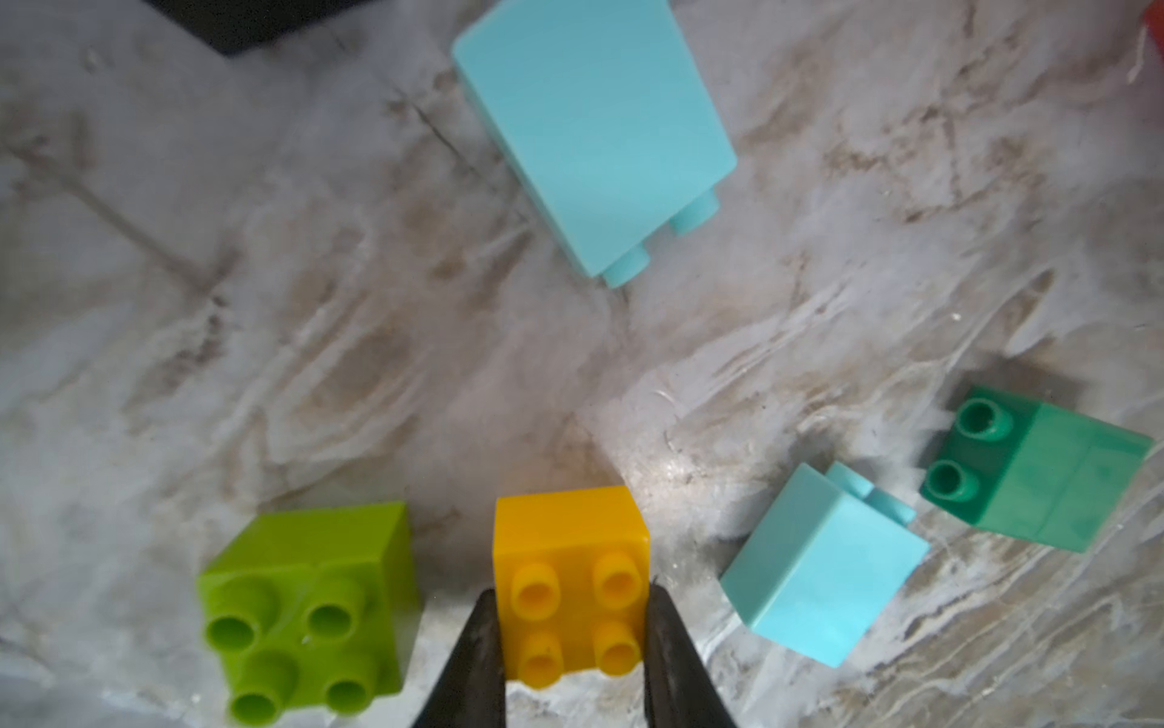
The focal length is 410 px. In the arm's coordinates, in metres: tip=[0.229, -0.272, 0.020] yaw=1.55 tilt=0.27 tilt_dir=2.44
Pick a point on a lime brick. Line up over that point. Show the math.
Lime brick: pixel (307, 611)
Spot straight below the gripper: (575, 609)
Error right in the image ≈ -0.049 m
Error up in the image ≈ 0.019 m
Image right, in the arm's axes = (cos(yaw), sin(yaw)) = (cos(1.55), sin(1.55)) = (0.021, 1.000)
Image up, in the arm's axes = (-sin(yaw), cos(yaw)) = (-1.000, 0.021)
Move = error right × image right + error up × image up = -0.049 × (0.021, 1.000) + 0.019 × (-1.000, 0.021) = (-0.020, -0.049) m
Goal = tip + move = (0.229, -0.272) + (-0.020, -0.049) = (0.209, -0.321) m
Distance to move = √((-0.020)² + (-0.049)²) = 0.053 m
Lined up to begin with (within 0.02 m)? 0.053 ≥ 0.02, so no
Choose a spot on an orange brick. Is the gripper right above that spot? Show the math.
Orange brick: pixel (571, 586)
Spot straight below the gripper: (575, 609)
Error right in the image ≈ -0.002 m
Error up in the image ≈ 0.014 m
Image right, in the arm's axes = (cos(yaw), sin(yaw)) = (cos(1.55), sin(1.55)) = (0.021, 1.000)
Image up, in the arm's axes = (-sin(yaw), cos(yaw)) = (-1.000, 0.021)
Move = error right × image right + error up × image up = -0.002 × (0.021, 1.000) + 0.014 × (-1.000, 0.021) = (-0.014, -0.002) m
Goal = tip + move = (0.229, -0.272) + (-0.014, -0.002) = (0.215, -0.274) m
Distance to move = √((-0.014)² + (-0.002)²) = 0.014 m
Lined up (within 0.02 m)? 0.014 < 0.02, so yes
